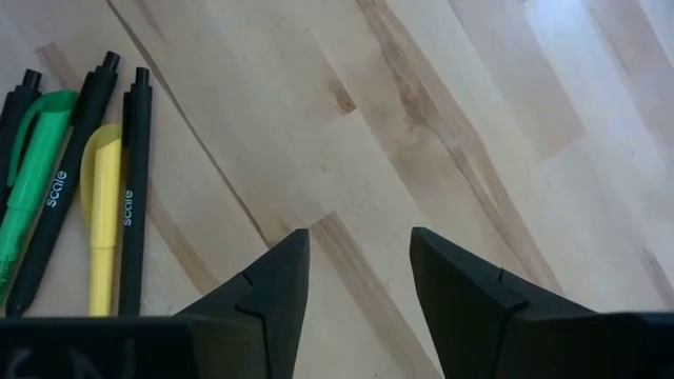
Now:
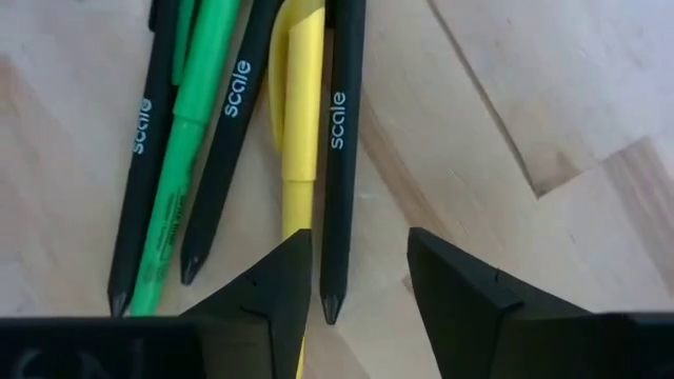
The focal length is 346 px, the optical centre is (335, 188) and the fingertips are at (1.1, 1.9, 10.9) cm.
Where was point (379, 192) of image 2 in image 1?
[164, 251]
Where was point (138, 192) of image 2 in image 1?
out of view
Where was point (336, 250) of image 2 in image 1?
[129, 293]
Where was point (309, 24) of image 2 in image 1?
[110, 148]
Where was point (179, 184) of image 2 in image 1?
[8, 253]
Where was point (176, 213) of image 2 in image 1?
[4, 274]
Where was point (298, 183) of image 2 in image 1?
[102, 249]
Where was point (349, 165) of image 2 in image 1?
[137, 236]
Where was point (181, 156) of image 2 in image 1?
[12, 233]
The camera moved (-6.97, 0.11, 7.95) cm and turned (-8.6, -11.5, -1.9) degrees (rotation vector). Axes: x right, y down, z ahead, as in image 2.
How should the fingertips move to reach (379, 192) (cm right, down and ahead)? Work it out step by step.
Match in image 1: (164, 251)
Lens distortion: small
Without the rotation = (164, 251) rotated by (8.6, 11.5, 1.9) degrees = (244, 192)
Shift in x = 244 - 379 = -135 px
Pixels from centre = 244 - 335 = -91 px
Depth = (focal length * move right - pixels from centre * move ahead) / shift = (346 * (-6.97) - (-91) * 7.95) / (-135) = (-2411.62 - (-723.45)) / (-135) = -1688.17 / (-135) = 12.5 cm
Right of the camera = (x - centre x) * depth / focal length = (379 - 335) * 12.5 / 346 = 1.6 cm
Down from the camera = (y - centre y) * depth / focal length = (192 - 188) * 12.5 / 346 = 0.1 cm
From the fingertips = (right, down, depth) - fingertips = (1.6, 0.1, 12.5) - (1.1, 1.9, 10.9) = (0.5, -1.8, 1.6) cm
Would the fingertips close on that exact spot? no
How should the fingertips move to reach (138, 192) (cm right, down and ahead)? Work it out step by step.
Match in image 1: out of view, so can't triangulate
Depth by eye: about 11.8 cm
Right of the camera = (x - centre x) * depth / focal length = (138 - 335) * 11.8 / 346 = -6.7 cm
Down from the camera = (y - centre y) * depth / focal length = (192 - 188) * 11.8 / 346 = 0.1 cm
From the fingertips = (right, down, depth) - fingertips = (-6.7, 0.1, 11.8) - (1.1, 1.9, 10.9) = (-7.8, -1.8, 0.9) cm
Would the fingertips close on that exact spot? no
